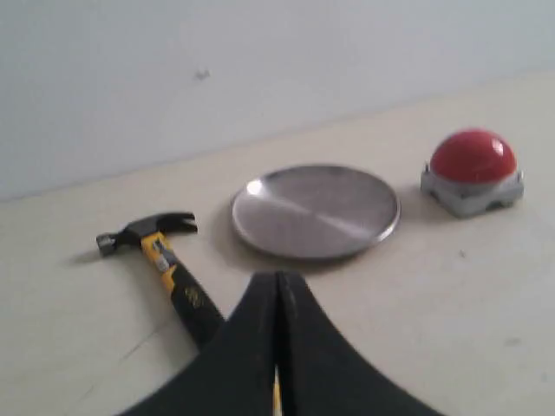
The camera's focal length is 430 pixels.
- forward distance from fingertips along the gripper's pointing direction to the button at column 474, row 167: 35.0 cm
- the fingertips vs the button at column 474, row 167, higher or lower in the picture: Lower
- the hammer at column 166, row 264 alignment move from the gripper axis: 11.2 cm to the left / 15.1 cm down
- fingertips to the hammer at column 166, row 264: 33.4 cm
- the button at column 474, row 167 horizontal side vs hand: Right
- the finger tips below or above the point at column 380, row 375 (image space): Above
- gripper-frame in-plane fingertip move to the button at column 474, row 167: 21.7 cm to the right / 7.2 cm down
